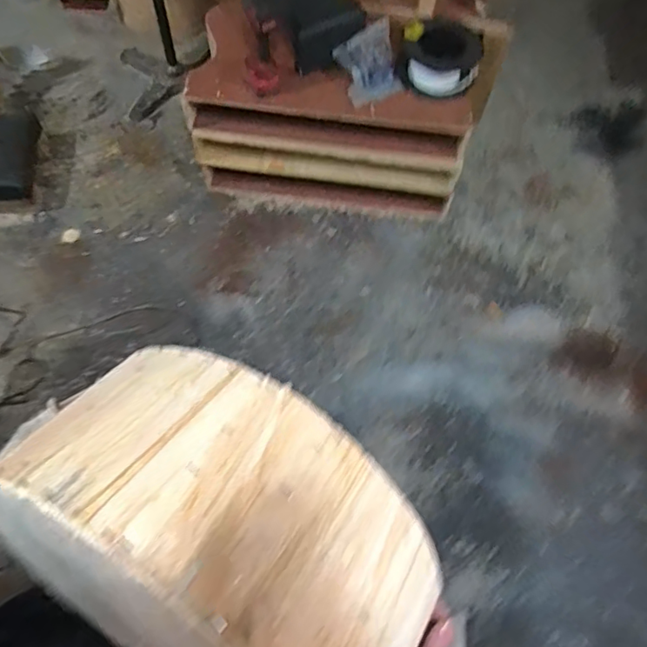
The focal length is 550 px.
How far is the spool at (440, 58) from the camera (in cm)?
149.7
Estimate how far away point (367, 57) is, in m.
1.51
